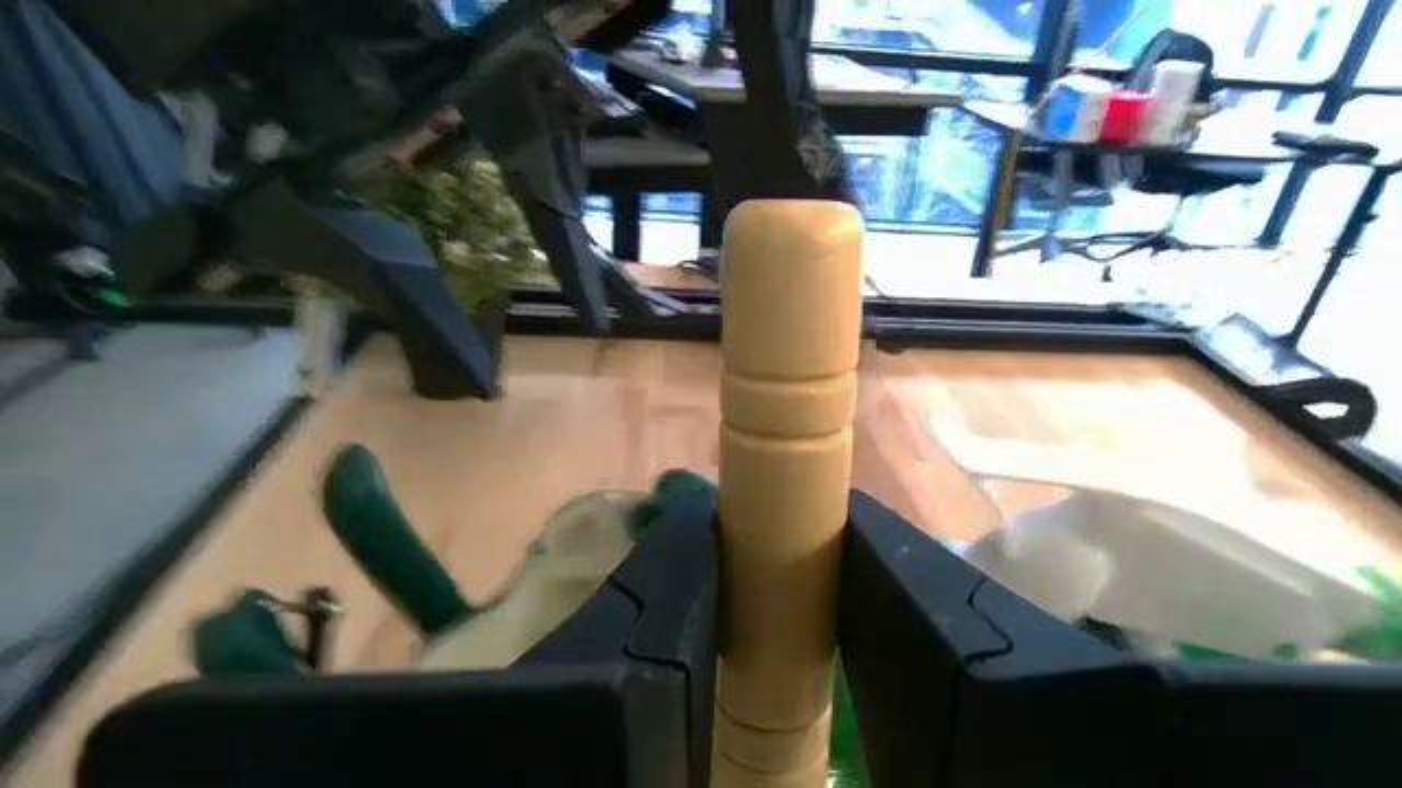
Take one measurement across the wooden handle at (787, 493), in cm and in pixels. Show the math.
Real span ≈ 1.6 cm
Edges: (720, 492), (849, 495)
Span in pixels = √((849 - 720)² + (495 - 492)²) = 129 px
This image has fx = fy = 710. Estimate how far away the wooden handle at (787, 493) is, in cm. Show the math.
Depth = focal length × real span / span in pixels = 710 × 1.6 / 129 = 8.8 cm
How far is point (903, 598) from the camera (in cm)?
7.1
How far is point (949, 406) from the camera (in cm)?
54.3
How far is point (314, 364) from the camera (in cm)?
50.5
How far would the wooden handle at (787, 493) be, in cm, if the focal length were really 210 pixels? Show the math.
Depth = focal length × real span / span in pixels = 210 × 1.6 / 129 = 2.6 cm
